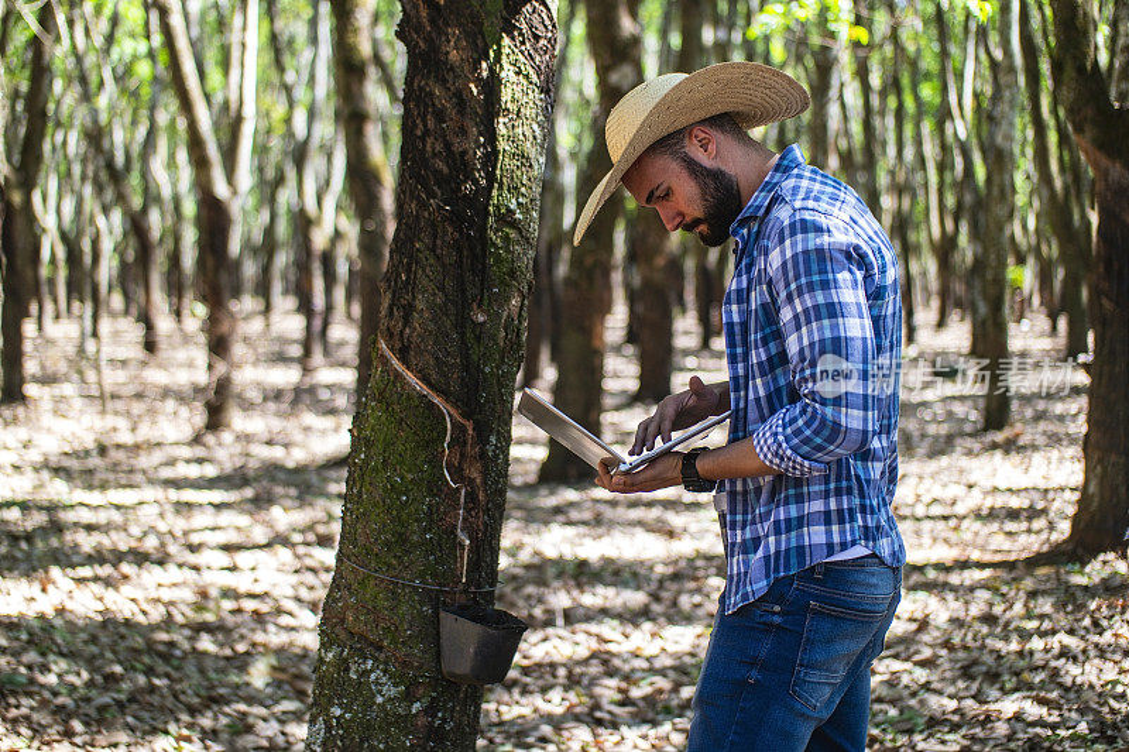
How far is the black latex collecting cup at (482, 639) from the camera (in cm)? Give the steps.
Edges: (438, 627), (527, 627)
True size: about 23.4 cm
Size in pixels = 527 - 438 = 89 px
Focal length: about 1070 px
Distance = focal length * true size / size in pixels = 1070 * 23.4 / 89 = 281.3 cm
